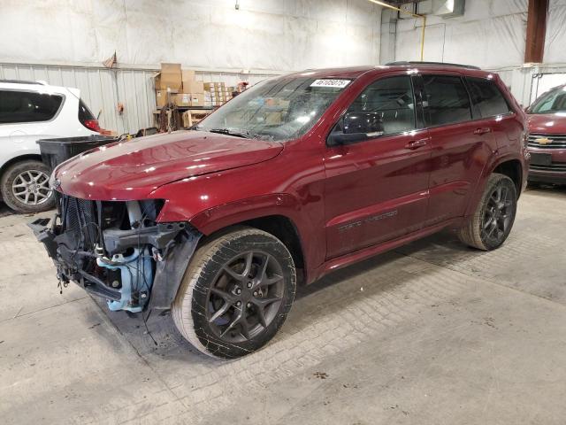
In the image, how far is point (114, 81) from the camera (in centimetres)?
985

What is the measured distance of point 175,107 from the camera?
9758 mm

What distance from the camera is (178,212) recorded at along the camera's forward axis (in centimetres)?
209

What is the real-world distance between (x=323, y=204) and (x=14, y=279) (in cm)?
280

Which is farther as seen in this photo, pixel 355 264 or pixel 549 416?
pixel 355 264

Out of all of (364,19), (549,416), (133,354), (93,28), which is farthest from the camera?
(364,19)

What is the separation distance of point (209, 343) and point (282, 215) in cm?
80

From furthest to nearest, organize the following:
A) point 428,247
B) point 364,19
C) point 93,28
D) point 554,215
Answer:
point 364,19 → point 93,28 → point 554,215 → point 428,247

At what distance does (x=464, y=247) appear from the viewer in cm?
429

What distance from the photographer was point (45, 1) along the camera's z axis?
8812mm

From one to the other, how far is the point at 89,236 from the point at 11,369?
884 mm

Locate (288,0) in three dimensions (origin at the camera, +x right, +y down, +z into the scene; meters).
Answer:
(0.16, -5.94, 12.34)

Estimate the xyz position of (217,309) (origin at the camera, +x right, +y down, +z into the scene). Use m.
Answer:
(-0.37, 0.54, 2.46)

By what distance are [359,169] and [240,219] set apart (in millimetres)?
923

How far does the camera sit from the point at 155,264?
2.30 m

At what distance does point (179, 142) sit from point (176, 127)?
7450 millimetres

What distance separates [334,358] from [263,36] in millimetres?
11064

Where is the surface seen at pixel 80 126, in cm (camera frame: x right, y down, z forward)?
(-289, -123, 628)

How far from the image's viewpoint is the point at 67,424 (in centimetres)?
205

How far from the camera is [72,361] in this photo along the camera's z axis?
2.54 meters

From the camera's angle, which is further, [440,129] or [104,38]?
[104,38]

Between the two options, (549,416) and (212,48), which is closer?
(549,416)

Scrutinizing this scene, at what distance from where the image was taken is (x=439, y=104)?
340 cm
